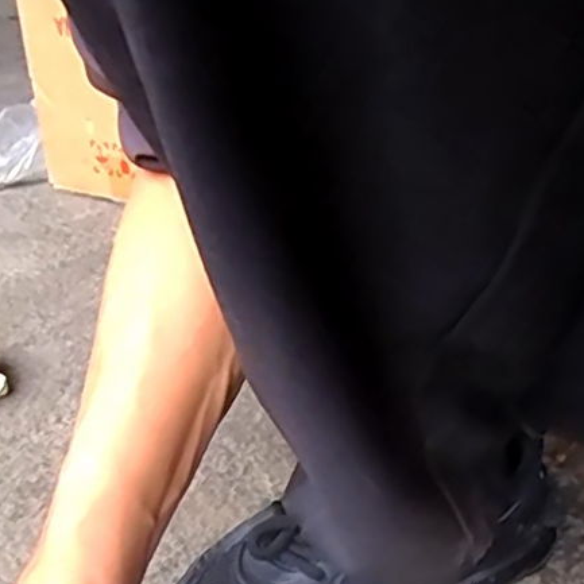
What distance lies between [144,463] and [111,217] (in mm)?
735

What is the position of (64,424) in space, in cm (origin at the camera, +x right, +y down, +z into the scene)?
(-18.3, 10.6, 58.6)

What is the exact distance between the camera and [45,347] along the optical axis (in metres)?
0.69

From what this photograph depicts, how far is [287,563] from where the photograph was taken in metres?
0.34

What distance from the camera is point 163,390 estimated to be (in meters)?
0.29

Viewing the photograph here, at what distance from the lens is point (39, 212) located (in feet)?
3.30

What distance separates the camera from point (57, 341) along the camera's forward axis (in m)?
0.70

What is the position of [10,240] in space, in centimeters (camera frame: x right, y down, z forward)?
(-34.9, -6.1, 93.5)

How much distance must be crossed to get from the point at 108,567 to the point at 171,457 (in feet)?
0.17

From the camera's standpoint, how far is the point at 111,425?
0.919 ft

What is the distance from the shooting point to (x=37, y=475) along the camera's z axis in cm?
52.8

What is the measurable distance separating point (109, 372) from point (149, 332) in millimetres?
23

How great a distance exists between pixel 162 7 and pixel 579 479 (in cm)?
49.9

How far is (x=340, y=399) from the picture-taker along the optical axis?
0.683 ft

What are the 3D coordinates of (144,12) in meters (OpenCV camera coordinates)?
(-0.021, -0.039, 0.115)

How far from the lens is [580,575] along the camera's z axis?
448 millimetres
